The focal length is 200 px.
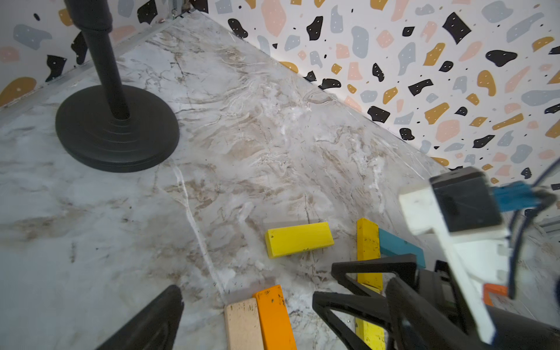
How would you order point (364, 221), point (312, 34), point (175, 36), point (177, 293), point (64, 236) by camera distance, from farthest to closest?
1. point (312, 34)
2. point (175, 36)
3. point (364, 221)
4. point (64, 236)
5. point (177, 293)

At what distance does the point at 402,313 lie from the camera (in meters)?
0.08

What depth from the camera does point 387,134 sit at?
1.605 ft

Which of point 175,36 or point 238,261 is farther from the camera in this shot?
point 175,36

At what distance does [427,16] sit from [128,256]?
57.4cm

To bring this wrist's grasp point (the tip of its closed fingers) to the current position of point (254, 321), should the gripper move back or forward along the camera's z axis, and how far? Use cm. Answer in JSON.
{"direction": "forward", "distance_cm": 8.9}

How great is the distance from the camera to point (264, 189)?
27.4cm

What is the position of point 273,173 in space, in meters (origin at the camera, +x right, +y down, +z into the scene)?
(-0.006, -0.010, 0.293)

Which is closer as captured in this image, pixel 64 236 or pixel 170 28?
pixel 64 236

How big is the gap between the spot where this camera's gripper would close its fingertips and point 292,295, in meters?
0.15

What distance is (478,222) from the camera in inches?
4.44

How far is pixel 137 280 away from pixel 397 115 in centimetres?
59.9

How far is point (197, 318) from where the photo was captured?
0.18 meters

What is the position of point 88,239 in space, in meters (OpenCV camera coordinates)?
(-0.170, 0.049, 0.177)

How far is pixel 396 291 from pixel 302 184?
0.734 feet

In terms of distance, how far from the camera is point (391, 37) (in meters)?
0.40

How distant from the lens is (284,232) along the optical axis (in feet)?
0.79

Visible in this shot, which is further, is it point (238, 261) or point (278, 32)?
point (278, 32)

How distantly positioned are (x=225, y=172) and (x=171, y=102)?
129mm

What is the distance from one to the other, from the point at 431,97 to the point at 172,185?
22.24 inches

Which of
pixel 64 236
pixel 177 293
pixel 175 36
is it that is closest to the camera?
pixel 177 293

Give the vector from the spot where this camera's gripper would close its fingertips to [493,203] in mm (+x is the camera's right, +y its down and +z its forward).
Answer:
(120, -39, 14)

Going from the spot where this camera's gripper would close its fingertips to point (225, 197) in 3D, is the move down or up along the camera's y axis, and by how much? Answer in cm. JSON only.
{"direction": "up", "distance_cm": 3.2}

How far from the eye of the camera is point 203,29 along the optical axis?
396mm

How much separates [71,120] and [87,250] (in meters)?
0.13

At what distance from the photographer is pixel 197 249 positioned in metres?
0.21

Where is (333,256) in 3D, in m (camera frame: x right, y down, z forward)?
(0.077, 0.095, 0.268)
